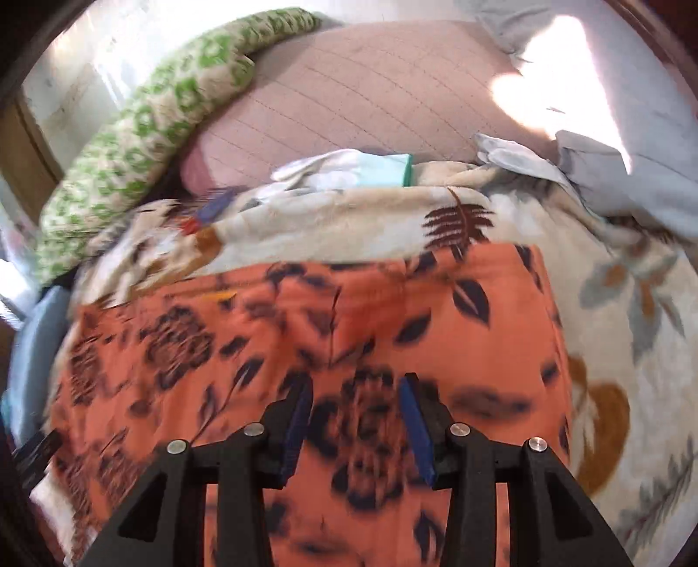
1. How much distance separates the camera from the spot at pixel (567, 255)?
173 millimetres
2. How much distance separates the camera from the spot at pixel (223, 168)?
301 millimetres
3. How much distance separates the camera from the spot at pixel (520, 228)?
198 millimetres
